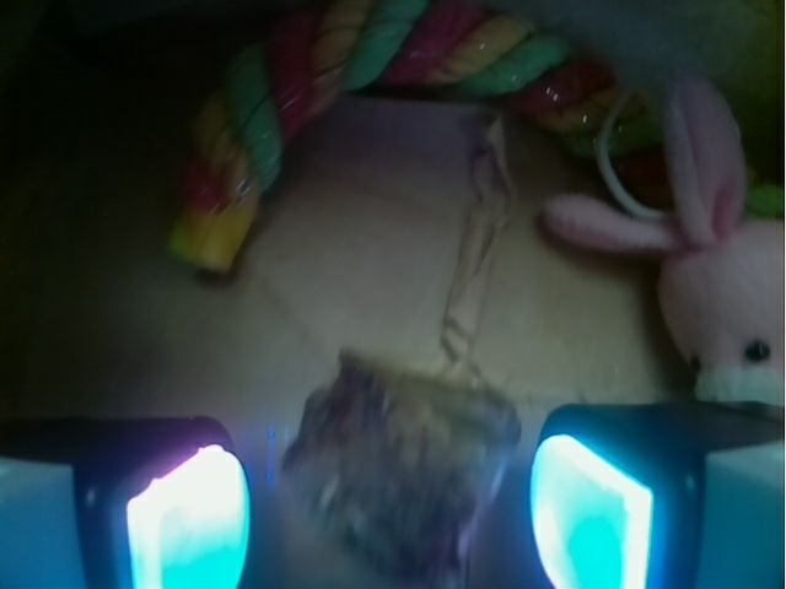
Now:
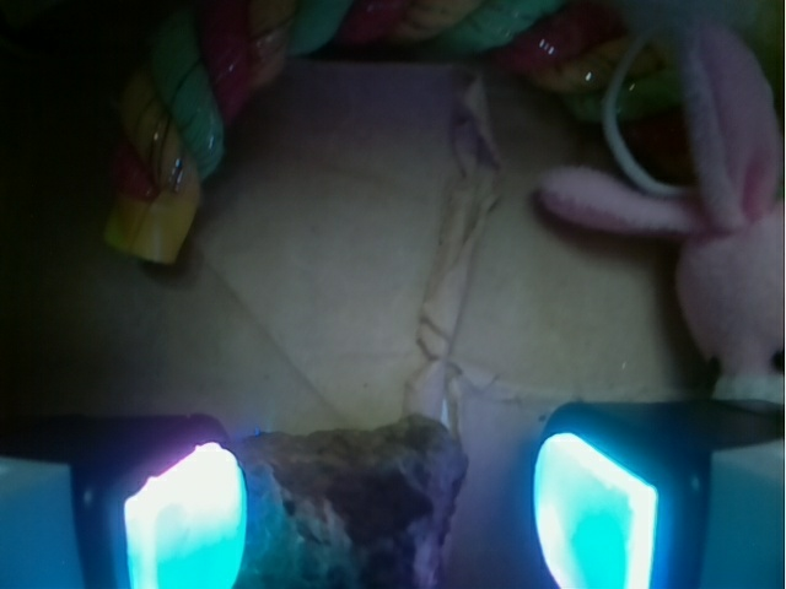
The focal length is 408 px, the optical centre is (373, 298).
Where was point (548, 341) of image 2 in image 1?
[553, 344]
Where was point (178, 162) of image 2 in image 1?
[245, 179]
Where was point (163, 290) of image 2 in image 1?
[210, 295]
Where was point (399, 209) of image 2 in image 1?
[424, 228]
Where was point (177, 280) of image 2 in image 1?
[223, 287]
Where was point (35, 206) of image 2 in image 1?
[84, 215]
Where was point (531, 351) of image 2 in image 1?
[539, 353]
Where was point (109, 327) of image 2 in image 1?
[156, 329]
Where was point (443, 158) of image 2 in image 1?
[462, 186]
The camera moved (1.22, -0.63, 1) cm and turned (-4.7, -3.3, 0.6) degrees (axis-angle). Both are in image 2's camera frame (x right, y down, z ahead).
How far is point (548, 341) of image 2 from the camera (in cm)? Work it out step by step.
Match in image 1: (553, 344)
Lens distortion: small
With the camera's turn undone = (553, 344) rotated by (4.7, 3.3, -0.6) degrees = (581, 309)
Disparity in x = 581 - 548 = 33 px
Pixels from centre = 581 - 373 = 208 px
Depth = (focal length × move right - pixels from centre × move ahead) / disparity = (408 × 1.22 - 208 × 1) / 33 = (497.76 - 208) / 33 = 289.76 / 33 = 8.8 cm
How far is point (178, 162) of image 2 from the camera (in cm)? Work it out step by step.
Match in image 1: (245, 179)
Lens distortion: small
With the camera's turn undone = (245, 179) rotated by (4.7, 3.3, -0.6) degrees = (266, 145)
Disparity in x = 266 - 178 = 88 px
Pixels from centre = 266 - 373 = -107 px
Depth = (focal length × move right - pixels from centre × move ahead) / disparity = (408 × 1.22 - (-107) × 1) / 88 = (497.76 - (-107)) / 88 = 604.76 / 88 = 6.9 cm
